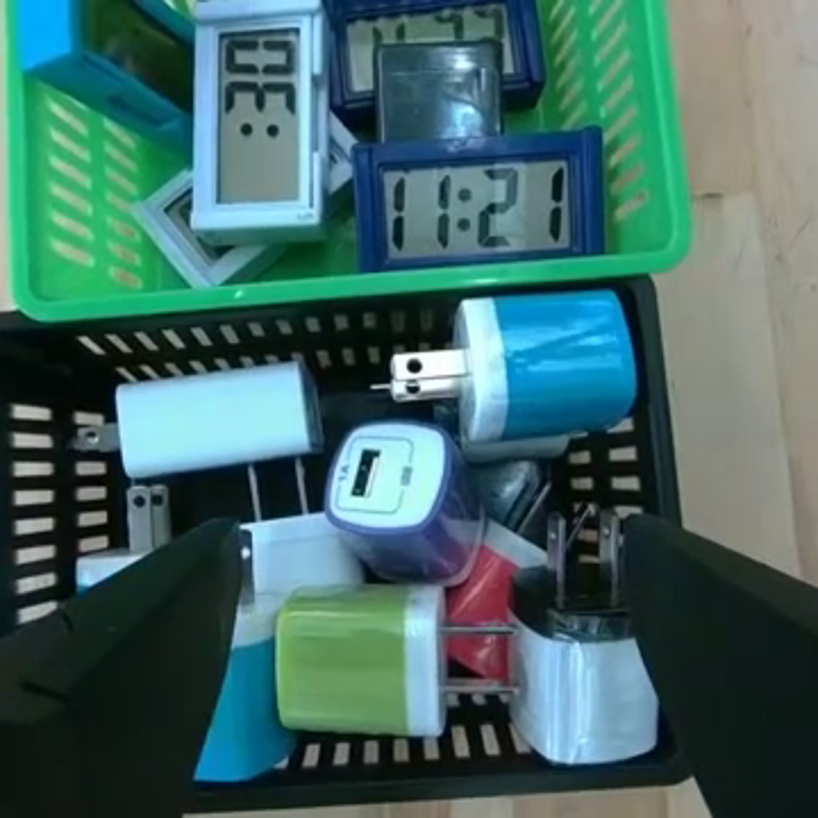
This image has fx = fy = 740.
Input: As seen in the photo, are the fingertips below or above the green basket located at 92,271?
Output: Below
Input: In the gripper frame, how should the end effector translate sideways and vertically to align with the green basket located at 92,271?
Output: 8.1 centimetres to the left / 2.6 centimetres up
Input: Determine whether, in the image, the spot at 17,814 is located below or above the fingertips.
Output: Below
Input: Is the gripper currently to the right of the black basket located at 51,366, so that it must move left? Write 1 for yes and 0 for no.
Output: 1
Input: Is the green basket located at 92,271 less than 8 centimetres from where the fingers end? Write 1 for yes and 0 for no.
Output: 0
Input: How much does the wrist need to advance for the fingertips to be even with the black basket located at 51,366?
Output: Roughly 7.7 centimetres
